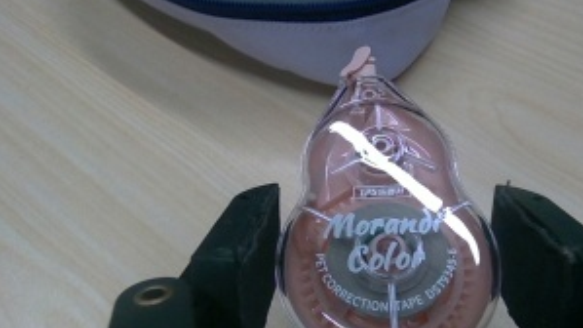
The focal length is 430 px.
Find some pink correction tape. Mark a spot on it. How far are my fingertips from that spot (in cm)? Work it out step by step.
Where the fingertips would meet: at (381, 211), depth ≈ 11.2 cm
Pink correction tape: at (387, 272), depth ≈ 7.8 cm
Ahead = object depth − fingertip depth = 7.8 − 11.2 = -3.4 cm
Right of the fingertips ≈ -0.2 cm
Down from the fingertips ≈ 0.9 cm
Total distance = √(ahead² + right² + down²) = √((-3.4)² + (-0.2)² + 0.9²) = 3.5 cm
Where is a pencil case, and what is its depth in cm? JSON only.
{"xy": [295, 6], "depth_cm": 17.1}
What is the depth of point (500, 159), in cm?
19.2
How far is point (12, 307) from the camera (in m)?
0.148
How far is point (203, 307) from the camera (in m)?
0.069
